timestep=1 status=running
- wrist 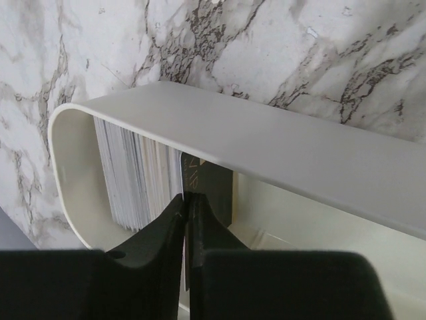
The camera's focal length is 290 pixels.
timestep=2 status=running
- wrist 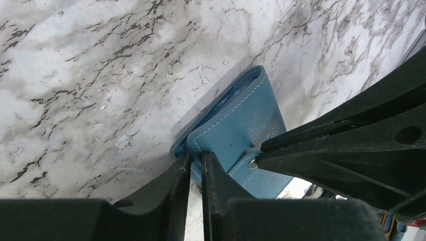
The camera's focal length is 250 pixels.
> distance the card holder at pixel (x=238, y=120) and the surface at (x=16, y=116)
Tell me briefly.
Somewhere around 107 mm.
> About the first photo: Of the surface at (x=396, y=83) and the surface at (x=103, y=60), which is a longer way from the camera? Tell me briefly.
The surface at (x=103, y=60), I'd say.
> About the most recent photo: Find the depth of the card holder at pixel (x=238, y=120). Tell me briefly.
It's 150 mm away.
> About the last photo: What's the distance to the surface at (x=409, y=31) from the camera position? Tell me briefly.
Roughly 405 mm from the viewpoint.
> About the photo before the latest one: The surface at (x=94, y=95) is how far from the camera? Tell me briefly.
About 244 mm from the camera.
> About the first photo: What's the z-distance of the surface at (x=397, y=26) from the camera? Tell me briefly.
131 mm, roughly.
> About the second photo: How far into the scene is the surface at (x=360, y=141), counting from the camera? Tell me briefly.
Approximately 119 mm.
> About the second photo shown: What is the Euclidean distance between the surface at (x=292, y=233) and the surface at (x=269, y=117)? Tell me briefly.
Best guess: 143 mm.
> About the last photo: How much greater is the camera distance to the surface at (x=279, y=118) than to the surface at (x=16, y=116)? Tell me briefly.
It's 90 mm deeper.
